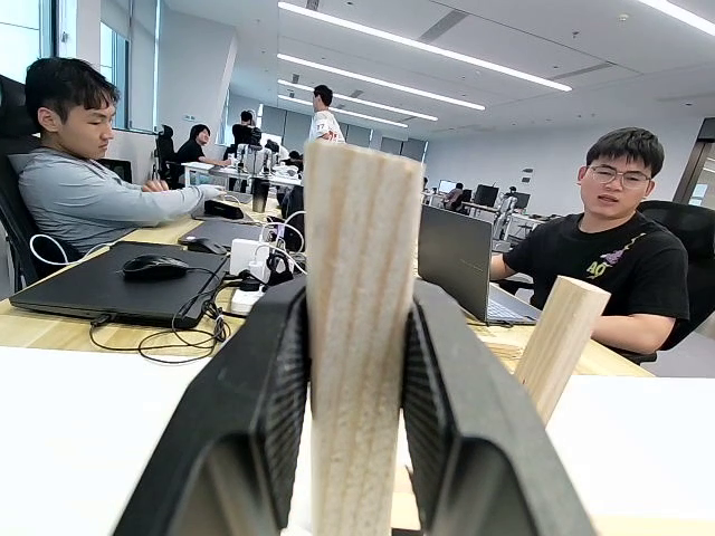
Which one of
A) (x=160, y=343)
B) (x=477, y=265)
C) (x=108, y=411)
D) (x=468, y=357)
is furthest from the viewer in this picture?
(x=477, y=265)

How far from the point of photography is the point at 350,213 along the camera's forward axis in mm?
69

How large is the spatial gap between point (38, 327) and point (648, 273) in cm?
133.8

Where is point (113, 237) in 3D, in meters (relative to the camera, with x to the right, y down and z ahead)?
(-0.738, -0.120, 1.028)

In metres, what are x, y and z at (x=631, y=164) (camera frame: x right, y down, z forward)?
(0.733, -0.299, 0.902)

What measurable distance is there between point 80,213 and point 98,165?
17.8 centimetres

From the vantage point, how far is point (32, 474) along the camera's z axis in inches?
11.12

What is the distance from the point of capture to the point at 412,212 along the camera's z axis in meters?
0.070

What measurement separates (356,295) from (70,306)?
25.18 inches

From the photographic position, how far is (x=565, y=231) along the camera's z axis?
3.724ft

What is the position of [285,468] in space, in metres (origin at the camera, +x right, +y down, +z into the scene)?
(-0.013, 0.036, 0.063)

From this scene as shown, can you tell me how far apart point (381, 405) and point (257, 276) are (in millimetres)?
661

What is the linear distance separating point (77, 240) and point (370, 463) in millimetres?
1212

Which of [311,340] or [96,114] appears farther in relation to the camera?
[96,114]

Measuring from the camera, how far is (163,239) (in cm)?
100.7

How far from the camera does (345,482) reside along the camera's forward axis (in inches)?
3.57

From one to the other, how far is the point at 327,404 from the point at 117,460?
344mm

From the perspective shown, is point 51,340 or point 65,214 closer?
point 51,340

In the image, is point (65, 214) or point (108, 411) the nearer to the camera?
point (108, 411)

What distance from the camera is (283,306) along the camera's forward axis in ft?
0.249

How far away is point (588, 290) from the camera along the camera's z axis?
23.9 centimetres

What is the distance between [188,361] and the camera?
472 mm

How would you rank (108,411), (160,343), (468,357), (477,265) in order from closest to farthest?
(468,357), (108,411), (160,343), (477,265)
